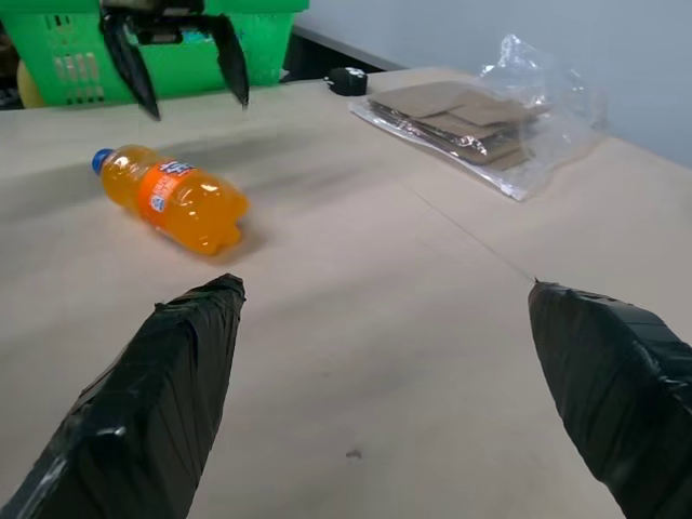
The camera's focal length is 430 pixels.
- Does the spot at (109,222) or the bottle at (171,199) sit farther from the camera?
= spot at (109,222)
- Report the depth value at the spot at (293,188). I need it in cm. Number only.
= 43.5
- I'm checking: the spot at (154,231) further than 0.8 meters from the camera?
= no
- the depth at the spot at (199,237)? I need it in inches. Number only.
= 12.4
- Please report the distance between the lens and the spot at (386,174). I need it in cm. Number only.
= 47.8
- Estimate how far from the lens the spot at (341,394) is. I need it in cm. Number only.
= 25.0
